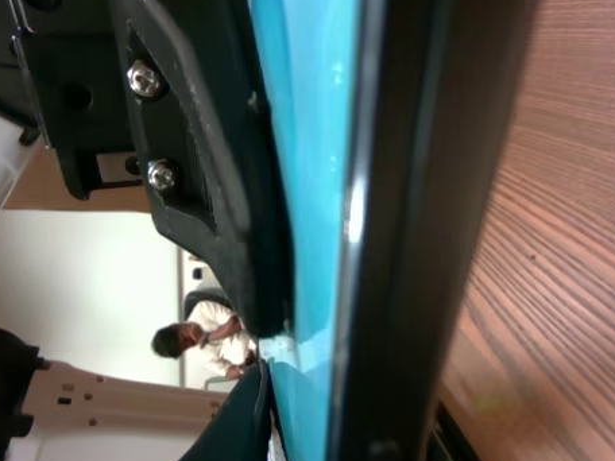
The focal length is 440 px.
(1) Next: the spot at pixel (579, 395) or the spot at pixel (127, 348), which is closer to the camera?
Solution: spot at pixel (579, 395)
